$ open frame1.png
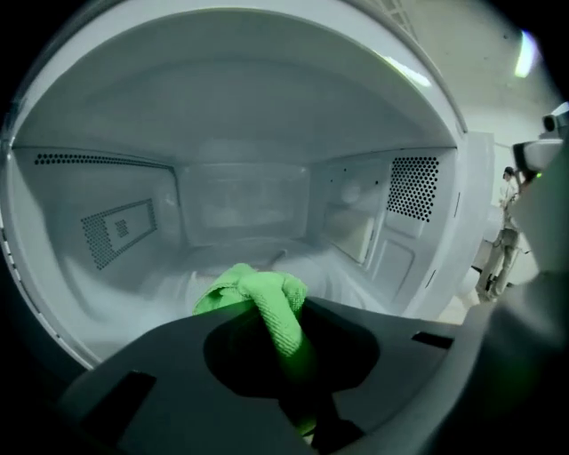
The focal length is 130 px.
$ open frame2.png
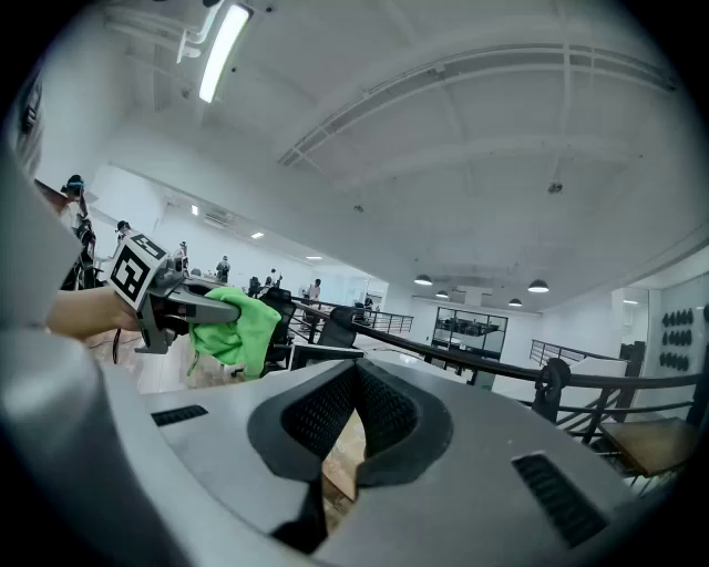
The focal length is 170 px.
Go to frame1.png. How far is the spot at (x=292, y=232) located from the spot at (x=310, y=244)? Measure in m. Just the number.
0.057
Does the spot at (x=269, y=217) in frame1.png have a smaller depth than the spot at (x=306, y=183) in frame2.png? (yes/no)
yes
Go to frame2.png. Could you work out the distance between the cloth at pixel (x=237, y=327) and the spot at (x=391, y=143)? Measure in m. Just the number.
3.135
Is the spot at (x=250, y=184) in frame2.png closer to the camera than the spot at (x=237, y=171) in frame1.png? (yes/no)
no
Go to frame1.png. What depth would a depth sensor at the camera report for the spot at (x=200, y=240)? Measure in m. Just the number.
0.262
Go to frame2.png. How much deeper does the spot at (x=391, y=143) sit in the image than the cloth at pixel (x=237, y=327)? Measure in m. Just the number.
2.039
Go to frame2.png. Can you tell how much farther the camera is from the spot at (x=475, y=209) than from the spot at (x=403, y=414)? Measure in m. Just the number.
2.817
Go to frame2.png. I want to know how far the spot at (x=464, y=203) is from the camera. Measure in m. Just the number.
2.861
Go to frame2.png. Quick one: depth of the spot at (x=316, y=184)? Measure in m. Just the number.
3.306
